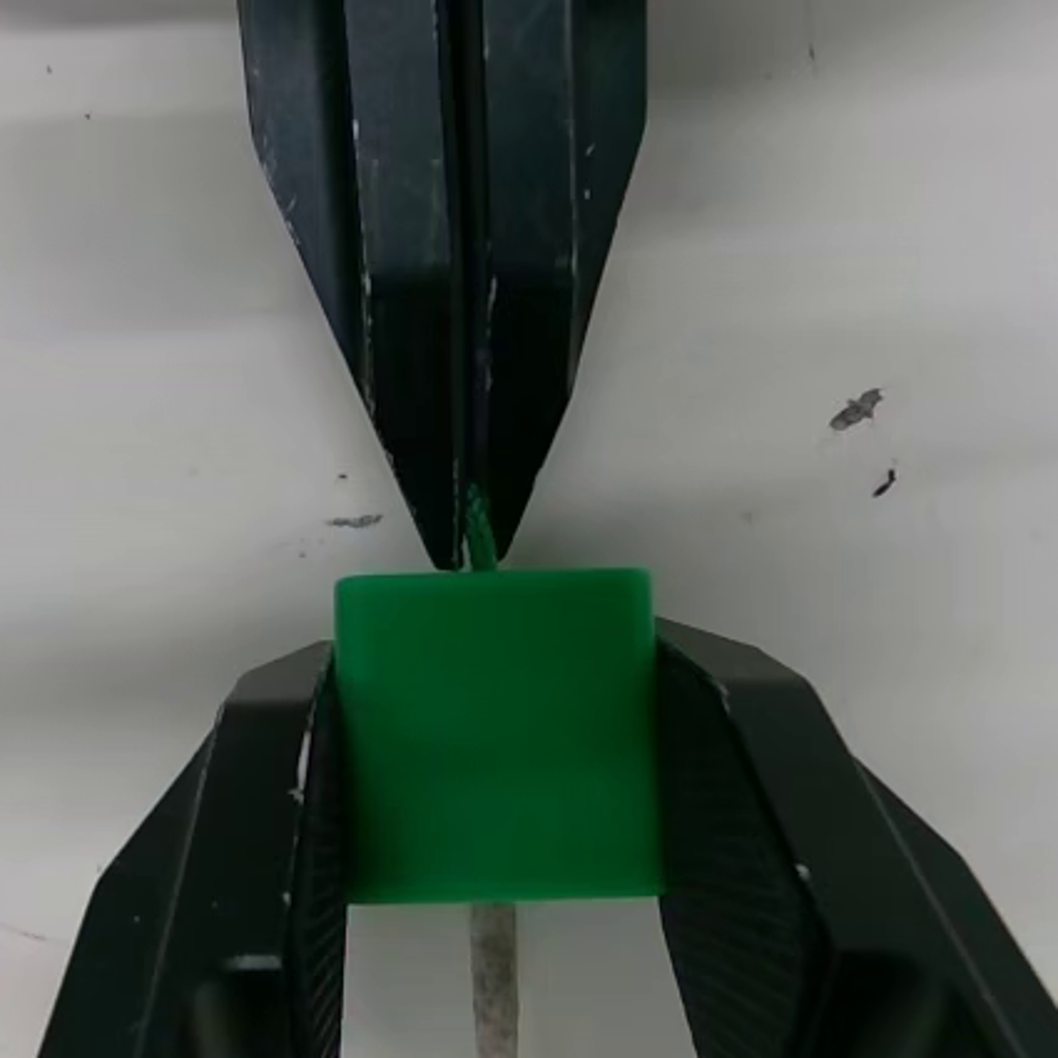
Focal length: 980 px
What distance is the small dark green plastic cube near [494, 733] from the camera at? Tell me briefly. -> 8.3 cm from the camera.
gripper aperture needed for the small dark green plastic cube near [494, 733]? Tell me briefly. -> About 2.6 cm, judging by the image.
